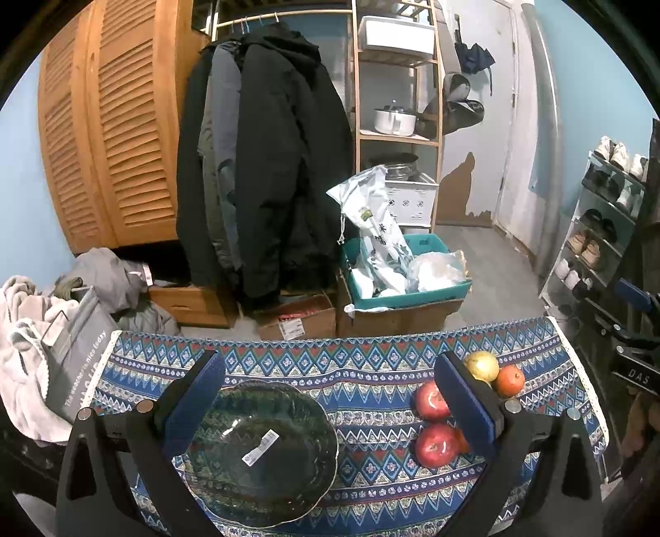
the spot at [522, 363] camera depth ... 0.42 metres
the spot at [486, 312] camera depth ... 1.04 metres
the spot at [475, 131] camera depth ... 1.30 metres
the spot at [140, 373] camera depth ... 0.41 metres
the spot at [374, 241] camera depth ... 0.64 metres
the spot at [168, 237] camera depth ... 0.70 metres
